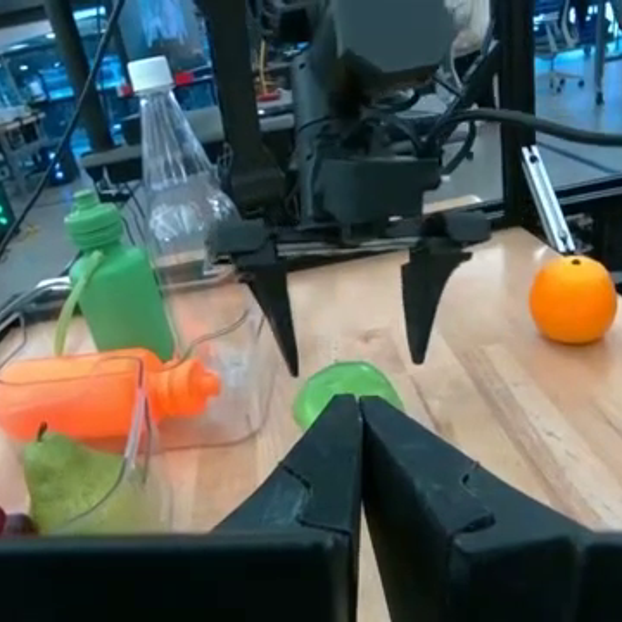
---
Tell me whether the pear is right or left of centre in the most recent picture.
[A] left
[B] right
A
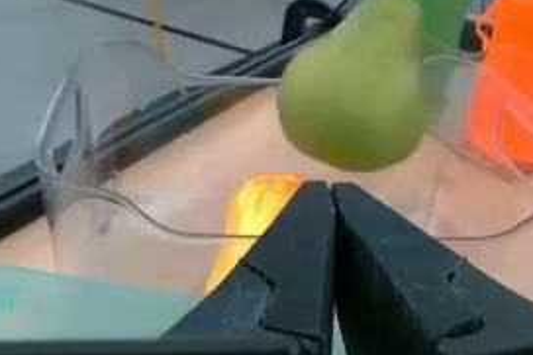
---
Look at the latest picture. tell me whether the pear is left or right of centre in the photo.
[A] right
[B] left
A
